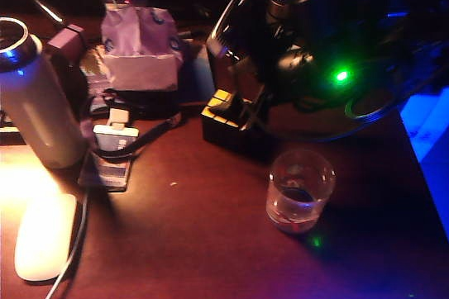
From the image, estimate how long the white mouse at (x=45, y=230) really is. In centimetres, please. Leave out the unit. 10.8
Do you know how wide the white mouse at (x=45, y=230) is? In centimetres, please. Leave out the unit. 6.1
Depth to the white mouse at (x=45, y=230), please. In centimetres, please. Leave out the unit. 45.7
